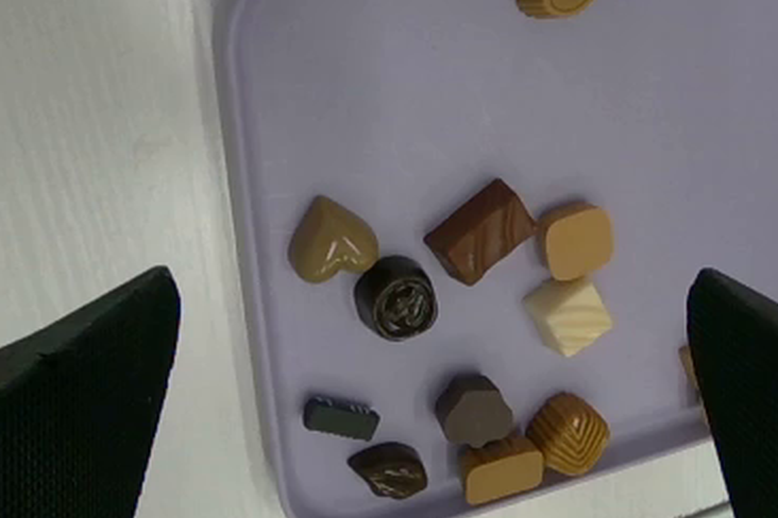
[request] What does the chocolate at (394,296) measure across?
[reply] 28 mm wide.
[request] From the camera's point of view, is the lavender tray or the chocolate at (394,296) farther away?
[reply] The farther one is the lavender tray.
